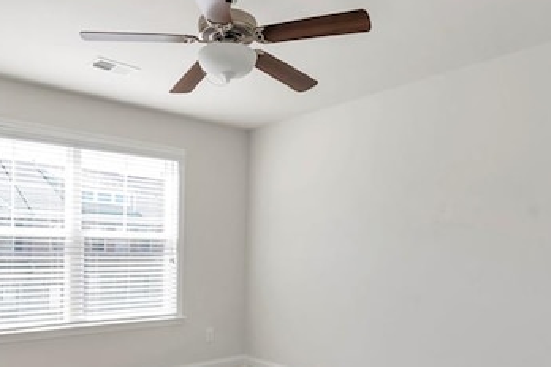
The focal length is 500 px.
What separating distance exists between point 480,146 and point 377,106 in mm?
902

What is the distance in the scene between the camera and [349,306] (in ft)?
13.4

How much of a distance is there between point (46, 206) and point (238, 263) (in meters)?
1.98

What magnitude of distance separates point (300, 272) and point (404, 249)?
1110 millimetres

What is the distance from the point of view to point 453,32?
3051 mm

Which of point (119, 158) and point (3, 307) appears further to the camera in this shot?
point (119, 158)

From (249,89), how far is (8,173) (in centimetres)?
190

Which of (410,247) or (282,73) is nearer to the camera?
(282,73)

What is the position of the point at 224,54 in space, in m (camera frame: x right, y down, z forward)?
(-0.23, -0.56, 2.31)

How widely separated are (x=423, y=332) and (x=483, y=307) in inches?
18.9

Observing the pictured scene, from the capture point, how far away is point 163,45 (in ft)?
10.2

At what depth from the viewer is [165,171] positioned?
4.60 meters

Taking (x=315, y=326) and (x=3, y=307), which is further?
(x=315, y=326)

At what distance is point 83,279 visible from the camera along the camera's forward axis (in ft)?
13.0

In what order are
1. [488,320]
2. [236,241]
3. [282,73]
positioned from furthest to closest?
[236,241]
[488,320]
[282,73]

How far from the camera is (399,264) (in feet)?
12.5

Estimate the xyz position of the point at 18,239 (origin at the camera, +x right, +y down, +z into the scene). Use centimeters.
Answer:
(-192, 42, 362)

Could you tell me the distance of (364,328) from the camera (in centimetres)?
395

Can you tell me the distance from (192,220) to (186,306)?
807mm

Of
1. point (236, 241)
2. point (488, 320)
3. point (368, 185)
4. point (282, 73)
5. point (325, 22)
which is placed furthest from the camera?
point (236, 241)

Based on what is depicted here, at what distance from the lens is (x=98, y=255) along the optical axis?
4090mm

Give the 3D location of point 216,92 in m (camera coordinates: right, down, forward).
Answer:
(-0.47, -0.69, 4.01)

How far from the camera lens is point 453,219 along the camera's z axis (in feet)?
11.6
